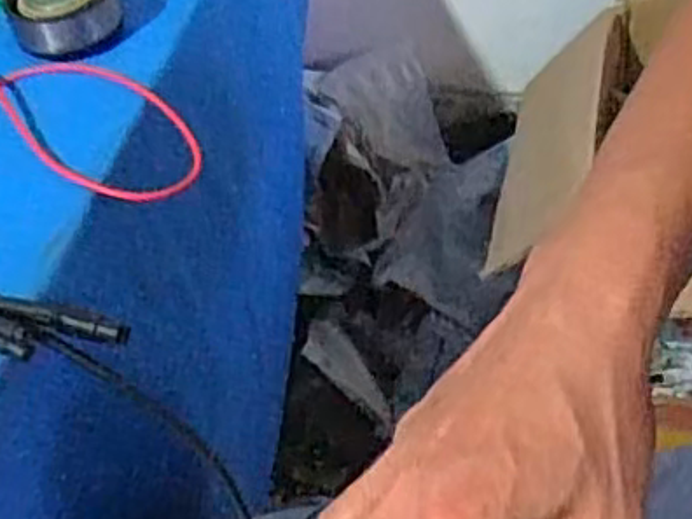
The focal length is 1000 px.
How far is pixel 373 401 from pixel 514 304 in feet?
2.56

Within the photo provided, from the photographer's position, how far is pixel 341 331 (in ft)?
3.55

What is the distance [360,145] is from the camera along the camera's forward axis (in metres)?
1.04

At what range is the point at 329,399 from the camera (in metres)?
1.07

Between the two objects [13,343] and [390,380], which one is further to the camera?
[390,380]

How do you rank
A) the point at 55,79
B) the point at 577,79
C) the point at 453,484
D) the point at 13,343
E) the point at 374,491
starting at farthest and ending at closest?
the point at 577,79 > the point at 55,79 > the point at 13,343 > the point at 374,491 > the point at 453,484

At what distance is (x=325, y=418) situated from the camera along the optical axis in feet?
3.55

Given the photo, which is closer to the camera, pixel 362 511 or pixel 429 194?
pixel 362 511

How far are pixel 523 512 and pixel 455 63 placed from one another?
876 mm

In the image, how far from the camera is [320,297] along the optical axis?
41.43 inches

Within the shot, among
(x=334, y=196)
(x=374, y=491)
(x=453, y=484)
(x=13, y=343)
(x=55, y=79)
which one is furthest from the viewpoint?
(x=334, y=196)

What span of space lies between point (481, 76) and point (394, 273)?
25.7 centimetres

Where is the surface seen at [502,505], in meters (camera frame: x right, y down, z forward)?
(0.047, 0.074, 0.300)

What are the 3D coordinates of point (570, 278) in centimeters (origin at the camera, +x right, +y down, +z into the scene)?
(7.4, 0.6, 32.4)

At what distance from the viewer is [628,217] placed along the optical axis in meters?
0.33

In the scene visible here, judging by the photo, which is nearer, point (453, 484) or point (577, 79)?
point (453, 484)

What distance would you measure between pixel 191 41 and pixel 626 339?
0.58 metres

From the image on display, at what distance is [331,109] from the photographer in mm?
1008

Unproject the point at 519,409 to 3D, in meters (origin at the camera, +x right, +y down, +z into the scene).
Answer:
(0.054, 0.047, 0.308)

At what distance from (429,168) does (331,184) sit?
0.12 m

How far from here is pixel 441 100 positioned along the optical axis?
108.6 cm

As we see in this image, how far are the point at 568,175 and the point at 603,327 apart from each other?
61.4 cm

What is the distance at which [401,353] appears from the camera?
1.11 meters
